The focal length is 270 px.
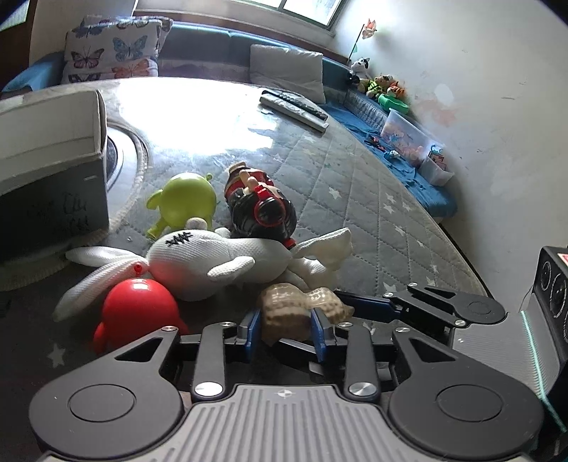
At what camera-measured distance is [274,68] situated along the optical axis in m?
1.587

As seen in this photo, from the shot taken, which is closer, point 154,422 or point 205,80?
point 154,422

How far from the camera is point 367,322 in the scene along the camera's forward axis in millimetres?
234

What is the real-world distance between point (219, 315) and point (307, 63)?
2059mm

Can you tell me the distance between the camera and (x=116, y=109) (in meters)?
0.316

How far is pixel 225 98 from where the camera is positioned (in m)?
0.464

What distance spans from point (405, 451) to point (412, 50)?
2.539 metres

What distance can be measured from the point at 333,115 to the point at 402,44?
1068 millimetres

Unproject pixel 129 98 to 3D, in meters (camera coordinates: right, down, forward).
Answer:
(-0.280, -0.268, 0.352)

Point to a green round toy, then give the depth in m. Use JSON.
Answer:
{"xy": [186, 201], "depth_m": 0.193}

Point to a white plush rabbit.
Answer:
(213, 259)

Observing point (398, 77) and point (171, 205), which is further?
point (398, 77)

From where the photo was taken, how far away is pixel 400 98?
181.8cm

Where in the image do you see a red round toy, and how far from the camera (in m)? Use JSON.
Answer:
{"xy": [137, 313], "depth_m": 0.121}

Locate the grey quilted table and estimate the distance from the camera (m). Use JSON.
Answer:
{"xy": [373, 213], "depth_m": 0.364}

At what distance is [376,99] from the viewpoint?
6.217ft

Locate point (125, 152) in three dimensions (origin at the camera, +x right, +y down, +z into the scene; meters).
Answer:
(-0.198, -0.119, 0.266)

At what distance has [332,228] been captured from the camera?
11.99 inches

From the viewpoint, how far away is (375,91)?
1.878 meters

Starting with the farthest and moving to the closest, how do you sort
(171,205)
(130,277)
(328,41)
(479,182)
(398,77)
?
(328,41) → (398,77) → (479,182) → (171,205) → (130,277)

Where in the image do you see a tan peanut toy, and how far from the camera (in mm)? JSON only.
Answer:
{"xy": [288, 313], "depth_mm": 156}

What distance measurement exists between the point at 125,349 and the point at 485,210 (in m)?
2.029
